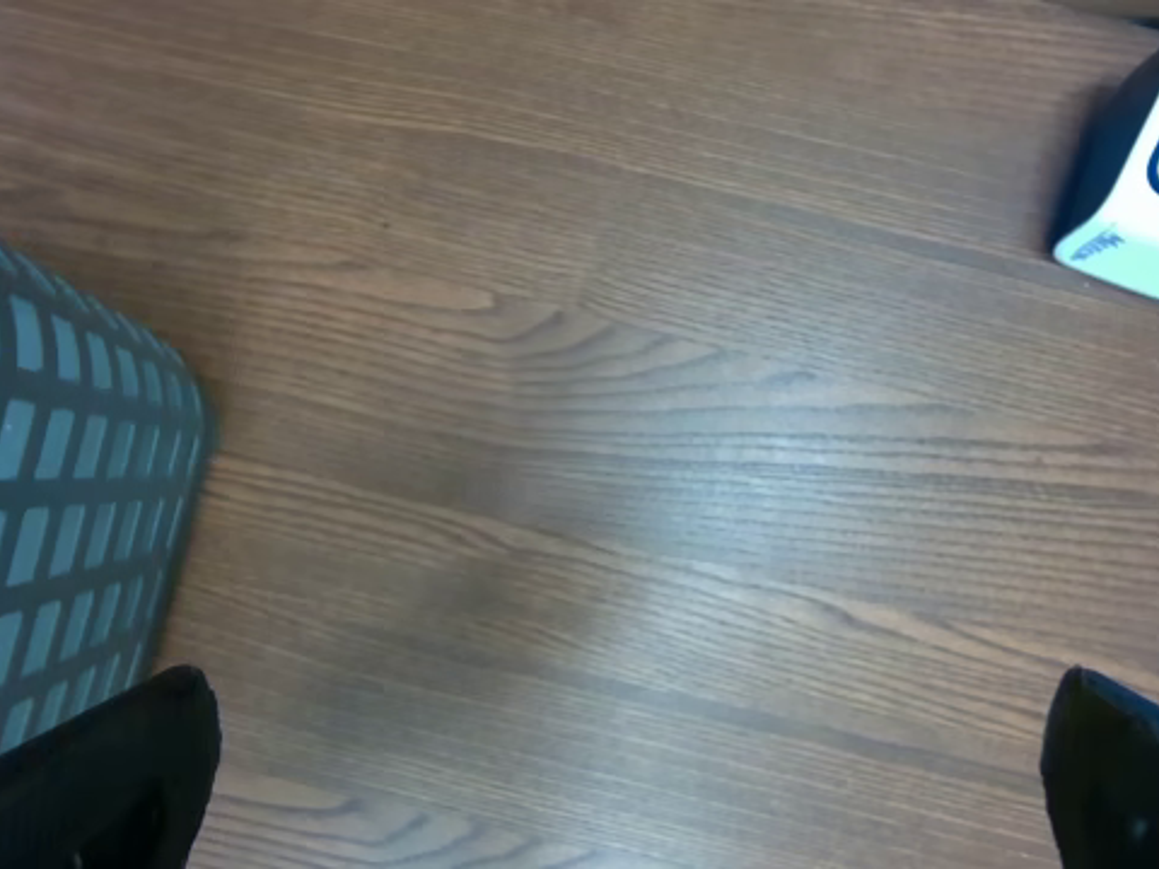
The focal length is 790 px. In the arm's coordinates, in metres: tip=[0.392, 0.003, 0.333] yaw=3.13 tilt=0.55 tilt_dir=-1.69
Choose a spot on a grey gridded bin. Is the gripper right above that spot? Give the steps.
Grey gridded bin: at (27, 421)
Where the gripper would land: (574, 552)
Error right in the picture ≈ -0.176 m
Error up in the picture ≈ 0.050 m
Picture right, in the arm's axes = (cos(yaw), sin(yaw)) = (cos(3.13), sin(3.13)) = (-1.000, 0.012)
Picture up, in the arm's axes = (-sin(yaw), cos(yaw)) = (-0.012, -1.000)
Move = error right × picture right + error up × picture up = -0.176 × (-1.000, 0.012) + 0.050 × (-0.012, -1.000) = (0.175, -0.052) m
Target = tip + move = (0.392, 0.003) + (0.175, -0.052) = (0.567, -0.049) m
Length of the move = √(0.175² + (-0.052)²) = 0.183 m
Lined up (within 0.02 m)? 0.183 ≥ 0.02, so no
